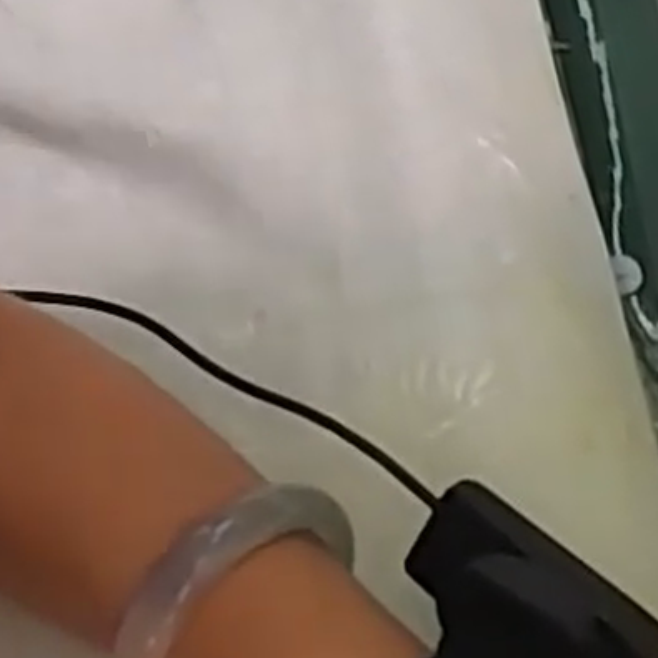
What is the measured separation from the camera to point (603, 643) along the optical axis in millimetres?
313

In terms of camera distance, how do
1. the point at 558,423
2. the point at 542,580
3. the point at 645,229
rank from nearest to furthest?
the point at 542,580
the point at 558,423
the point at 645,229

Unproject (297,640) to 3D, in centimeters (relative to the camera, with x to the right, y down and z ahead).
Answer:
(-0.7, 7.4, 30.8)

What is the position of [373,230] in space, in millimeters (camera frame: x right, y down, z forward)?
(16, -35, 444)

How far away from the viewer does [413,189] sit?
1.481 feet

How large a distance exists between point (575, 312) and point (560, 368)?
0.92 inches

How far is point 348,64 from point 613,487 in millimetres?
192

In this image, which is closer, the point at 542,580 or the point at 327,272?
the point at 542,580

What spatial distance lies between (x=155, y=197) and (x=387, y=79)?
0.099 metres

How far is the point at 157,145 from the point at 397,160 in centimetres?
8.9

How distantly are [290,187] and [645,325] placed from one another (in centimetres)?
13.5

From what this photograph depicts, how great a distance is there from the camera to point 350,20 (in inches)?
19.23

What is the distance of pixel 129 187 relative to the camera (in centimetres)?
45.9

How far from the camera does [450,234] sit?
0.443 metres

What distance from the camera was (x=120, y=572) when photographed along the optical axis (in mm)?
323

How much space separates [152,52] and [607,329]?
204mm

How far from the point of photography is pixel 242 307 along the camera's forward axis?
43.4 cm

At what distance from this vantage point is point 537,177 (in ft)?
1.483

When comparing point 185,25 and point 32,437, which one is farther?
point 185,25

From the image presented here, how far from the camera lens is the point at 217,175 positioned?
46.1cm

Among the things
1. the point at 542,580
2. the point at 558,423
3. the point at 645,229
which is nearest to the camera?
the point at 542,580

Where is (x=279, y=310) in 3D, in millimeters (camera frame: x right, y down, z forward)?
(-17, -6, 433)
